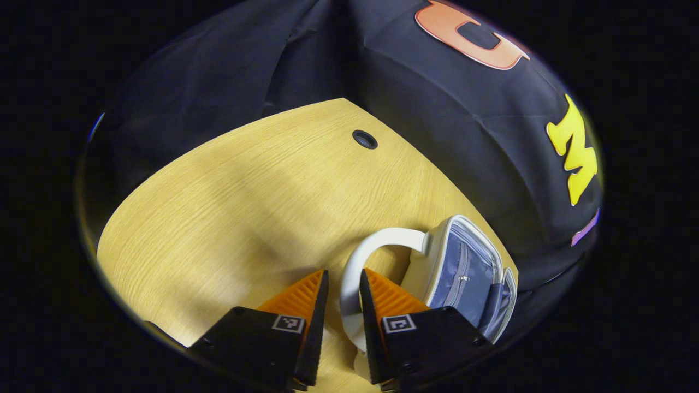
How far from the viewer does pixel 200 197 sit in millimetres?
124

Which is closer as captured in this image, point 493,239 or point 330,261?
point 330,261

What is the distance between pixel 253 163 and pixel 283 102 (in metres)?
0.38

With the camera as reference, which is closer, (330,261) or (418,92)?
(330,261)

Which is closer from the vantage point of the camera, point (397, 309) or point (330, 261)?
point (397, 309)

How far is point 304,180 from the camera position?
20.0cm

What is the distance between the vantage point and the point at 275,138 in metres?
0.21

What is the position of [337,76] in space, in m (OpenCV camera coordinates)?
(-0.027, -0.371, 0.353)

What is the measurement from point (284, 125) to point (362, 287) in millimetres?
257

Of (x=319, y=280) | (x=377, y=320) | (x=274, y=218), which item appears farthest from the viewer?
(x=274, y=218)

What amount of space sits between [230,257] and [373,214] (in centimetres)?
17.4

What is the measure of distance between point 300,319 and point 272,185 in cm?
15.1

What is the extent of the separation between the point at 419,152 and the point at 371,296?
1.360 feet

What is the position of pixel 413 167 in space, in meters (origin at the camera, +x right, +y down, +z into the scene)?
(0.141, -0.080, 0.348)

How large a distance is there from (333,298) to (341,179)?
16.4cm

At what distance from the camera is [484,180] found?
37.1cm

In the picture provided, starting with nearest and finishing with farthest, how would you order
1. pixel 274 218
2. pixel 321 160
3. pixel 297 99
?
1. pixel 274 218
2. pixel 321 160
3. pixel 297 99

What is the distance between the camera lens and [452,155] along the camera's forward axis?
382 millimetres

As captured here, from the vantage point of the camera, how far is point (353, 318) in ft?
0.35

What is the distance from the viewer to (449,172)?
1.367 feet

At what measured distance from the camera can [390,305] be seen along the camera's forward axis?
84mm

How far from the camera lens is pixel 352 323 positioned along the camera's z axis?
0.10 meters

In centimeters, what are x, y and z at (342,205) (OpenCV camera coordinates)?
(-0.6, 0.7, 20.7)
